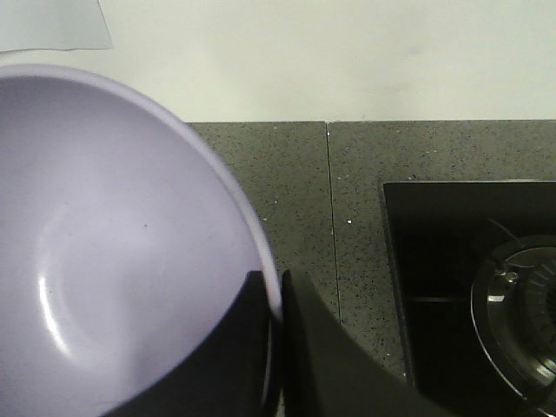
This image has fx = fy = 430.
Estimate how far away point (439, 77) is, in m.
0.500
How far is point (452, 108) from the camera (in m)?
0.535
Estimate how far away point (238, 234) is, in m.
0.139
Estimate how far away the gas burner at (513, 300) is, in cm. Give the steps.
Physical size: about 14.7 cm
Endpoints: (513, 236), (513, 390)
Size in pixels = 390 - 236 = 154 px
Distance from the camera = focal length * physical size / size in pixels = 430 * 14.7 / 154 = 41.0 cm
